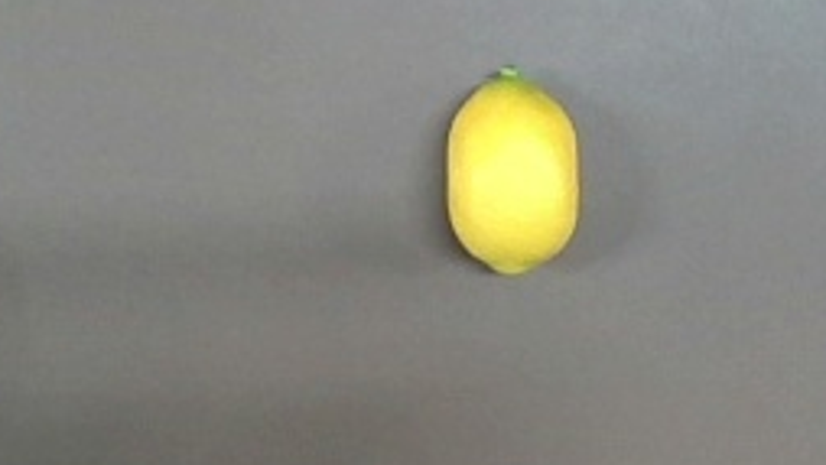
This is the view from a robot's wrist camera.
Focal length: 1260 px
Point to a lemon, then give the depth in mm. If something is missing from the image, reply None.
x=515, y=173, 548 millimetres

